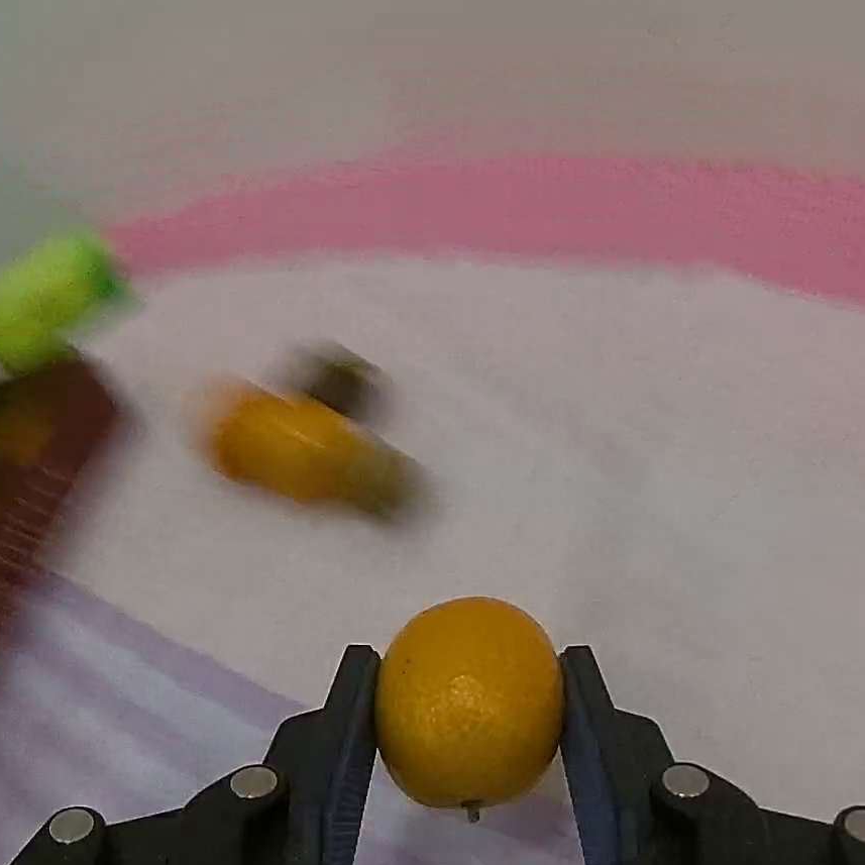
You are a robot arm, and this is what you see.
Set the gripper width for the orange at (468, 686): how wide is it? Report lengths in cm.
Best guess: 3.2cm.

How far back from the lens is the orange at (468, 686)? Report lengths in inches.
Looks like 3.9in.

